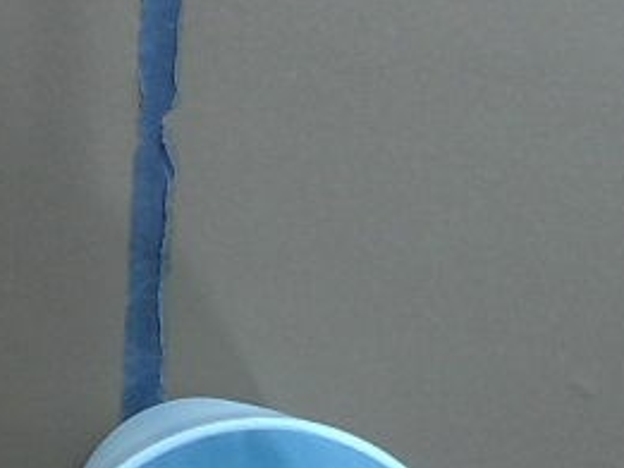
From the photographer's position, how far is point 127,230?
255 millimetres

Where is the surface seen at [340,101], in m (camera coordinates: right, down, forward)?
(0.007, -0.032, 0.266)

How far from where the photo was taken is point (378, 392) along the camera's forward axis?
269 millimetres

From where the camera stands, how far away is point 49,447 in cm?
25.2

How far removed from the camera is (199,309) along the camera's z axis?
0.26 m

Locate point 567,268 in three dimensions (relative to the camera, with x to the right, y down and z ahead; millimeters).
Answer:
(62, 8, 279)

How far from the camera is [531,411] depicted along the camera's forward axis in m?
0.28

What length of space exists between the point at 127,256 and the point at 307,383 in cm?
5.2

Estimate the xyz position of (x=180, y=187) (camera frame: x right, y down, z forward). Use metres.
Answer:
(-0.031, -0.011, 0.258)

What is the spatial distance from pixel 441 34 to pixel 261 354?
8.8cm

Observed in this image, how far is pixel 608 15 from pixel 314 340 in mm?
108

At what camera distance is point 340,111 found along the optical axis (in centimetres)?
26.6

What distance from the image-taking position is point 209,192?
0.850 feet

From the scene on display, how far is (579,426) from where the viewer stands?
11.03 inches

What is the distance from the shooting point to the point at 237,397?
26.1cm

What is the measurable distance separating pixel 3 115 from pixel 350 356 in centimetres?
9.9

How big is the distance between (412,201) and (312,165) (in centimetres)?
2.6

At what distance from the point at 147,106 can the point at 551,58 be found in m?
0.10
